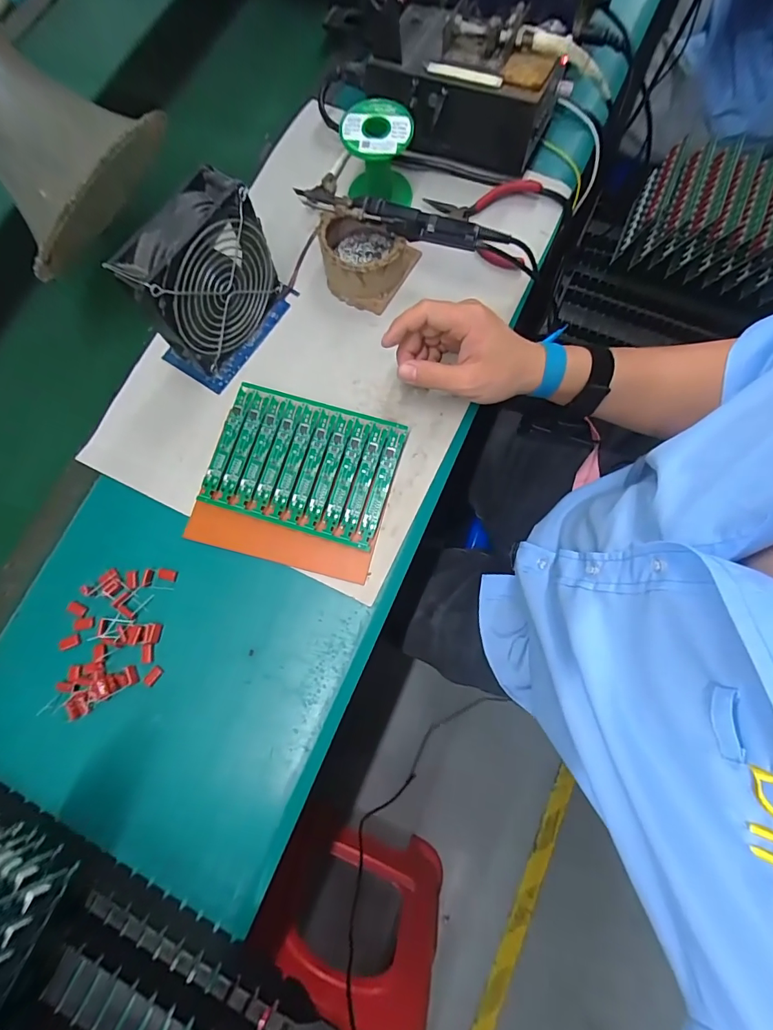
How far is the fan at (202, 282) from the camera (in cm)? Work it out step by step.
Edge pixels: (137, 300), (247, 191)
True size: about 13.7 cm
Size in pixels = sqrt((247 - 137)^2 + (300 - 191)^2) = 155 px
Focal length: about 430 px
Depth = focal length * true size / size in pixels = 430 * 13.7 / 155 = 38.0 cm
